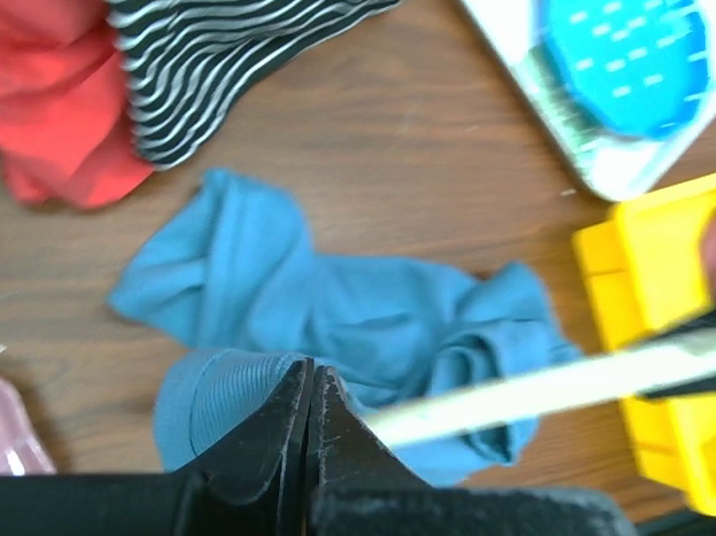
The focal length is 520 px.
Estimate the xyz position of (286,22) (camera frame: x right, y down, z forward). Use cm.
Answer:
(-4.3, -14.6, 31.5)

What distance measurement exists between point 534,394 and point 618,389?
0.089ft

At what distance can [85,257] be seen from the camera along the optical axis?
298mm

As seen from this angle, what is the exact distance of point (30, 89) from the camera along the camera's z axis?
0.22 metres

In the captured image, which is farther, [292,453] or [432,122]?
[432,122]

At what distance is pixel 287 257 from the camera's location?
0.31m

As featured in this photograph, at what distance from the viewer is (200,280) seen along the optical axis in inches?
11.64

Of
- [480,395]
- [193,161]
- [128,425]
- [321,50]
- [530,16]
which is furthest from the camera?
[530,16]

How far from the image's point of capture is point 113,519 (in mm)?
31

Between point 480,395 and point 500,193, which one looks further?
point 500,193

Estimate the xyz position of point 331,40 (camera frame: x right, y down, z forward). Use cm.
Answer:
(-1.9, -16.3, 38.1)

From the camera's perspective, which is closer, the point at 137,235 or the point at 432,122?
the point at 137,235

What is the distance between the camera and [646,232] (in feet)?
1.58

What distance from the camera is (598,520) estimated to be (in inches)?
1.25

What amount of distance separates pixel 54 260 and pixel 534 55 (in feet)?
1.30

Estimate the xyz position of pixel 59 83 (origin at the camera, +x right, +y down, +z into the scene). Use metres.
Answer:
(-0.135, -0.083, 0.234)

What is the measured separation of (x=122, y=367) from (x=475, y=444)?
0.23 meters

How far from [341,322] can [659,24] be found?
0.42m

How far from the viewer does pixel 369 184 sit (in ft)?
1.24

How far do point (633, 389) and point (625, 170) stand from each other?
0.37m

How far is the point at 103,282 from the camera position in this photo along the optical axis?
0.30 m

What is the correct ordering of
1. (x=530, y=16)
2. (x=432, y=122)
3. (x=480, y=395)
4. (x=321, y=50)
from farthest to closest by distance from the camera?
(x=530, y=16) → (x=432, y=122) → (x=321, y=50) → (x=480, y=395)

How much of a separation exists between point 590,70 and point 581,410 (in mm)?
289
